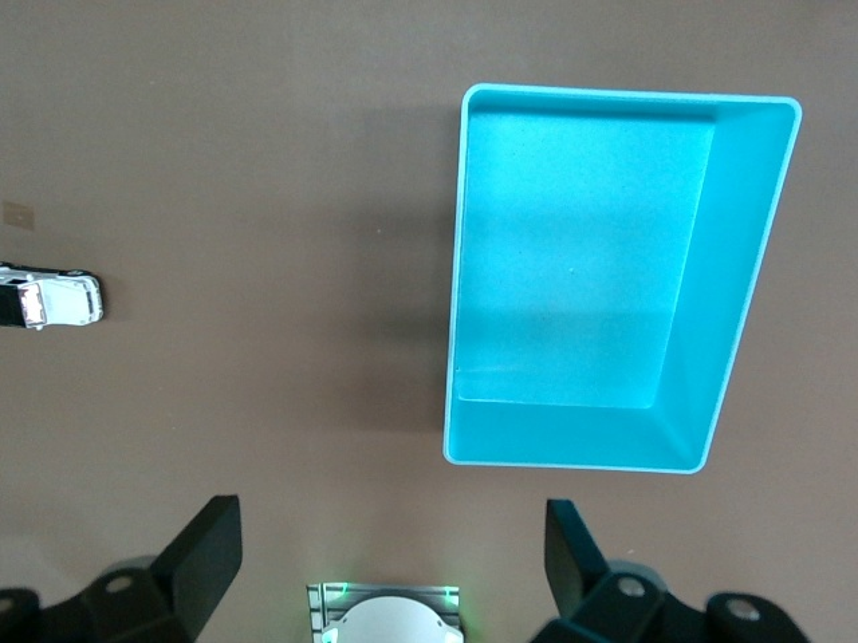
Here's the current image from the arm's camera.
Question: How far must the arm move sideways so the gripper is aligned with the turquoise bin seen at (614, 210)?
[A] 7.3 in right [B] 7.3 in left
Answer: [A]

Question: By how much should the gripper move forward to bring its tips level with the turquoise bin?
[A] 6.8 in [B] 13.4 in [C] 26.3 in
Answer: [B]

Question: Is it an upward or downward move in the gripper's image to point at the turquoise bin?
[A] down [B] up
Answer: [B]

